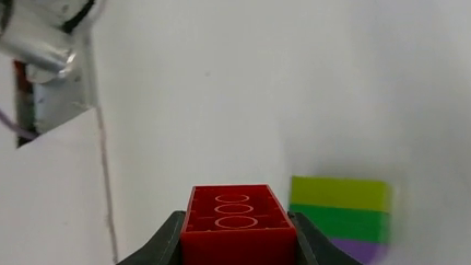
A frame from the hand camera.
<question>Would you be wrong to say the lime brick at x=356, y=194 is in neither the centre nor the right of the picture?
A: no
B: yes</question>
<answer>B</answer>
<question>If the small red plastic brick at x=237, y=234 and the lime brick at x=356, y=194 traded places in a tray, with the lime brick at x=356, y=194 moving to where the small red plastic brick at x=237, y=234 is, which way in the image would the lime brick at x=356, y=194 move, right or left?
A: right
B: left</question>
<answer>B</answer>
<question>Assuming they are the same real size, which would fill less of this camera's frame, the lime brick at x=356, y=194 or the small red plastic brick at x=237, y=234?
A: the lime brick
B: the small red plastic brick</question>
<answer>A</answer>
